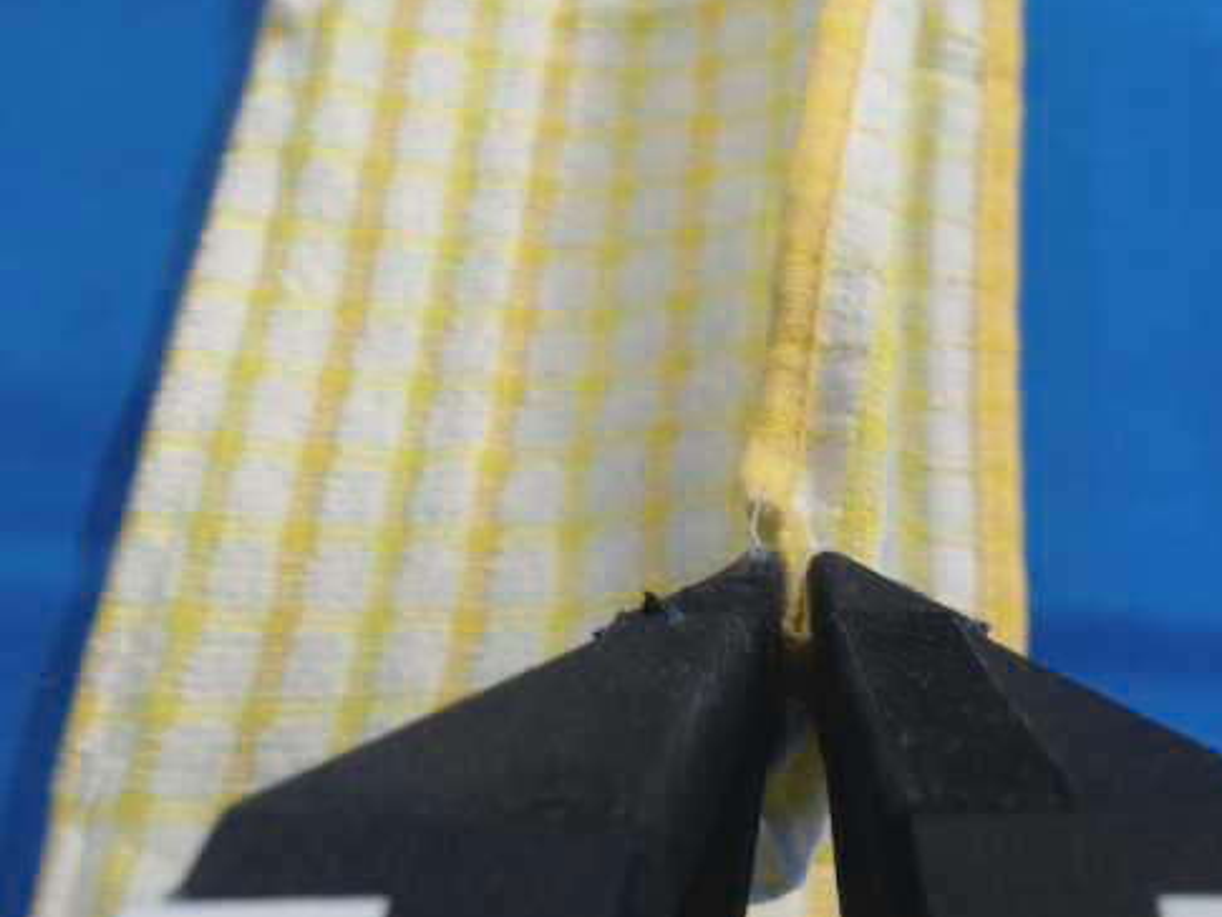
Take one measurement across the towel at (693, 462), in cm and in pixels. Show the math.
Real size ≈ 13.0 cm
Opposite edges: (142, 462), (1016, 462)
Apparent size = 1016 − 142 = 874 px
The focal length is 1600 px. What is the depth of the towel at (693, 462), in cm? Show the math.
Distance from the camera = focal length × real size ÷ apparent size = 1600 × 13.0 ÷ 874 = 23.8 cm
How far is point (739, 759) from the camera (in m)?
0.13
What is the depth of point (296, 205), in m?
0.25
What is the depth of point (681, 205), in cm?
26.0
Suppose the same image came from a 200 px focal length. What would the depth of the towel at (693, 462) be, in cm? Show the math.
Distance from the camera = focal length × real size ÷ apparent size = 200 × 13.0 ÷ 874 = 3.0 cm
